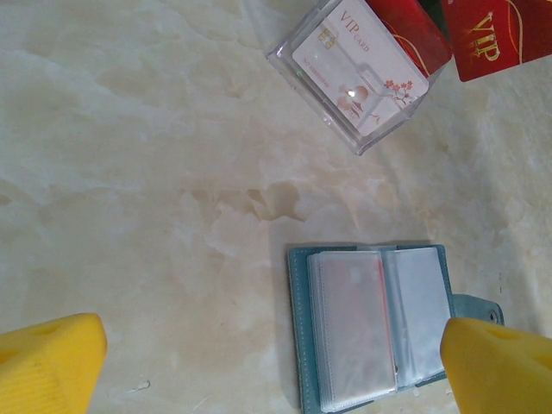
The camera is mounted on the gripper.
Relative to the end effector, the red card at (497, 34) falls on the right.
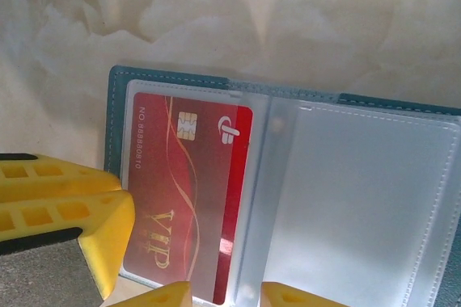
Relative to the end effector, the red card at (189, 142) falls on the left.
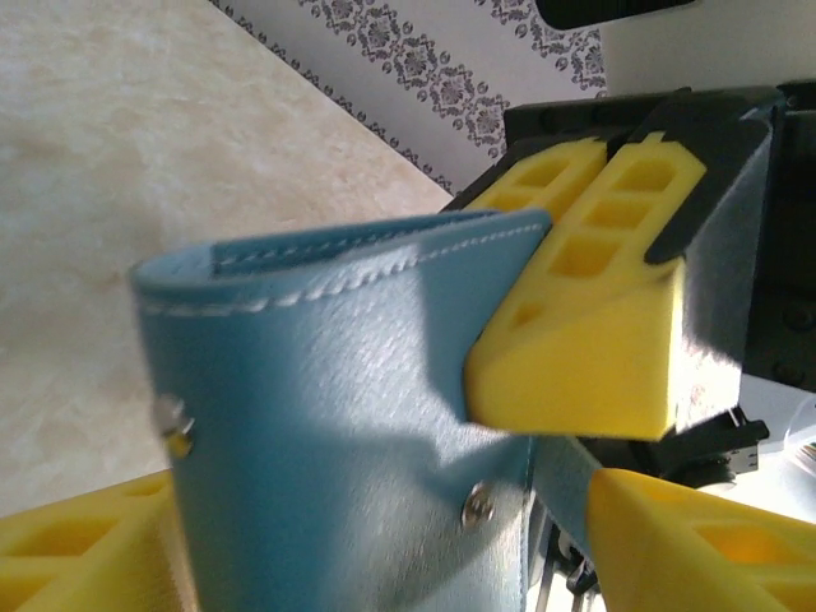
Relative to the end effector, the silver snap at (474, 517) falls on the right.
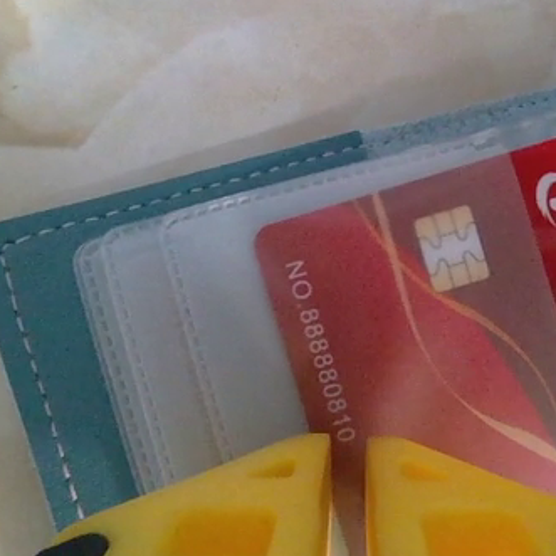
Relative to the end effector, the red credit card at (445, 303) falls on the right.
